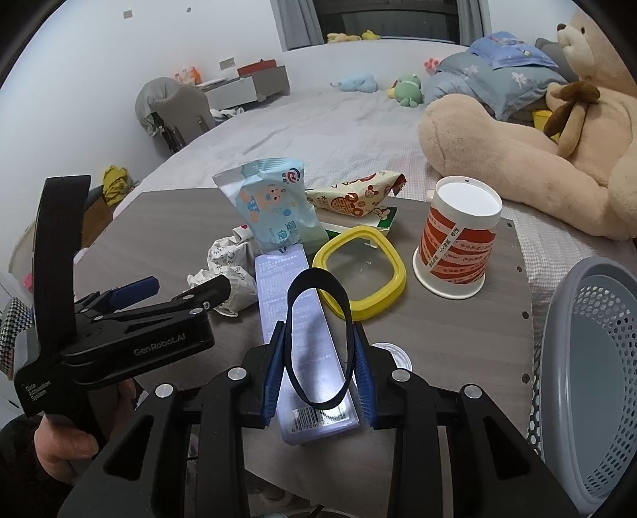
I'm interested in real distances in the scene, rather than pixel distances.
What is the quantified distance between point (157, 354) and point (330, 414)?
0.093 m

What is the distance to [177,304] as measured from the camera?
12.1 cm

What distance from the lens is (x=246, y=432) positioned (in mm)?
139

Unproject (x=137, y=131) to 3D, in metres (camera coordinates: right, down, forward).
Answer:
(-1.420, -1.063, 1.298)

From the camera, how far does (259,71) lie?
1.157 metres

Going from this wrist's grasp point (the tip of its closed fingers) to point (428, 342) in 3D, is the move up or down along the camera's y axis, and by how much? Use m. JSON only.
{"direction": "down", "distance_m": 0.020}

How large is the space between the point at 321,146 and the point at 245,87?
3.458 ft

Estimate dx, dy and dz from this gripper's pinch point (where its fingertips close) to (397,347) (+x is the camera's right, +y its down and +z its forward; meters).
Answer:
(0.052, 0.019, 0.027)

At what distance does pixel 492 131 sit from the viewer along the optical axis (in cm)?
33.8

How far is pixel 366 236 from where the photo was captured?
7.52 inches

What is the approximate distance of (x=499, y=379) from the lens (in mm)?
129

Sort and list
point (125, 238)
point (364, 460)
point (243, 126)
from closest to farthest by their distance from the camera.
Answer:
1. point (364, 460)
2. point (125, 238)
3. point (243, 126)

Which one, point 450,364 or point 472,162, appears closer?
point 450,364

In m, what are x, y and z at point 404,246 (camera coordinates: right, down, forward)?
(0.083, -0.020, 0.229)

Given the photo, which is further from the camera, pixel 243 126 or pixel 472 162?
pixel 243 126

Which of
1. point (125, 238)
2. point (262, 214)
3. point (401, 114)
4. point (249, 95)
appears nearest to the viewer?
point (262, 214)

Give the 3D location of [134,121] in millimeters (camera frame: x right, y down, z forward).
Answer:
(-1439, -1136, 1239)

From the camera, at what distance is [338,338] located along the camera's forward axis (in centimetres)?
17.9

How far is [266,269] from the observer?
19.5 cm

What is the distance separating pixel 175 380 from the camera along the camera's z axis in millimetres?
171

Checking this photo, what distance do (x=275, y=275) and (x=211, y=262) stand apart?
0.223 feet

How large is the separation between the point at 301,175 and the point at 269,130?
2.903ft

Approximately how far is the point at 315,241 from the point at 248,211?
6.4 cm

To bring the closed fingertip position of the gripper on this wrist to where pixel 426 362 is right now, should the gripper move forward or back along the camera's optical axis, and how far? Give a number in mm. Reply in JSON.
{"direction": "forward", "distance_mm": 24}

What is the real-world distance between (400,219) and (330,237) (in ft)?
0.284

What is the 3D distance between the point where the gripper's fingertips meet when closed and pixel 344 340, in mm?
55
